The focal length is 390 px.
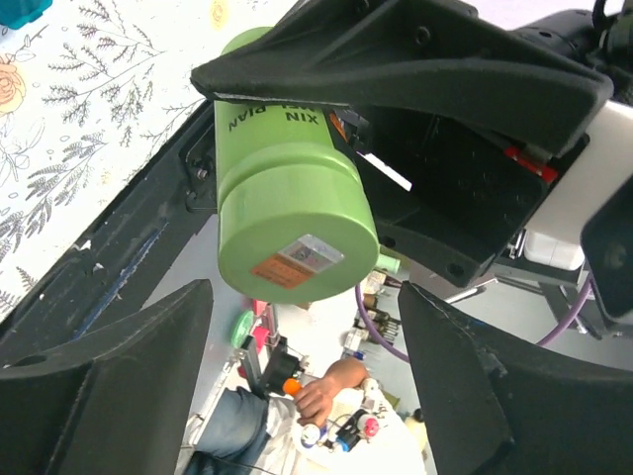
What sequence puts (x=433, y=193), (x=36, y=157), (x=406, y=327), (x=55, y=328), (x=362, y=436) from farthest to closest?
(x=362, y=436) → (x=55, y=328) → (x=36, y=157) → (x=433, y=193) → (x=406, y=327)

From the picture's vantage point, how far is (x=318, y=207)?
0.341 ft

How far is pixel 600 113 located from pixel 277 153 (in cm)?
10.5

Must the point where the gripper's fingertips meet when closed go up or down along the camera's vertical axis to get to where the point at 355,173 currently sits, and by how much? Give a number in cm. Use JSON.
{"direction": "up", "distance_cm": 3.9}

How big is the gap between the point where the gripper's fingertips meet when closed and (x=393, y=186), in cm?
6.9

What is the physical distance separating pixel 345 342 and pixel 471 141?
7.901 feet

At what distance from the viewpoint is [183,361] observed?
11.9cm

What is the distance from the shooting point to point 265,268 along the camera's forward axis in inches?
4.79

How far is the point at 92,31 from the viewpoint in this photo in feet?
0.790

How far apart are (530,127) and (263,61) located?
3.41 inches

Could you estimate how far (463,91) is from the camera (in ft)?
0.385

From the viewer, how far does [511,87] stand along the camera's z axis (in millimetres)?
111

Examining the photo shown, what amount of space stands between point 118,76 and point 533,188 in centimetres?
27.1

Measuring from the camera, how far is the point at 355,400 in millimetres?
1015

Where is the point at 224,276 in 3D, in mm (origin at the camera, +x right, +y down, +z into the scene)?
(-27, 11, 124)

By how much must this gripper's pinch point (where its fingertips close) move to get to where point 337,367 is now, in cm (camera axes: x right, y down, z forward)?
(8.2, 33.2, 92.4)

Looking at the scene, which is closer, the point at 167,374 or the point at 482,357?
the point at 482,357

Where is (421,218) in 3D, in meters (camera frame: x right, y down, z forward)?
(0.050, -0.010, 0.173)

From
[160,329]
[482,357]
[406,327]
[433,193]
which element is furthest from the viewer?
[433,193]

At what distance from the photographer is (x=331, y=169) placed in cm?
11.5

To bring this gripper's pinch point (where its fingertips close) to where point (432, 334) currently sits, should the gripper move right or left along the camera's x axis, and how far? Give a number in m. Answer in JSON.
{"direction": "right", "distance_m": 0.036}

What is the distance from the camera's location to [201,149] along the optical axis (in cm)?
40.0

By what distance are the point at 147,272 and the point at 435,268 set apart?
0.304m

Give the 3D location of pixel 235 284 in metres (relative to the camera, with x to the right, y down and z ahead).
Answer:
(-0.024, 0.014, 0.127)

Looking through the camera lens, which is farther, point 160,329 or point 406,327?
point 406,327

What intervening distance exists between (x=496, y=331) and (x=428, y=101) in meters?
0.073

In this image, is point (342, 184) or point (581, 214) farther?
point (581, 214)
